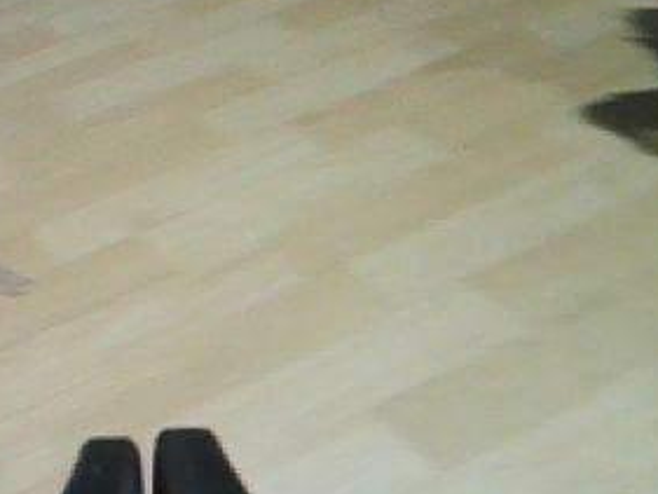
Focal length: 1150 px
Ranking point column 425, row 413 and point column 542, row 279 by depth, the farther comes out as point column 542, row 279.
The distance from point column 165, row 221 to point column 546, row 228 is 2 ft.
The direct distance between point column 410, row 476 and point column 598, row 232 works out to 2 ft.
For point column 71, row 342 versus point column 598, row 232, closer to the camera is point column 71, row 342.
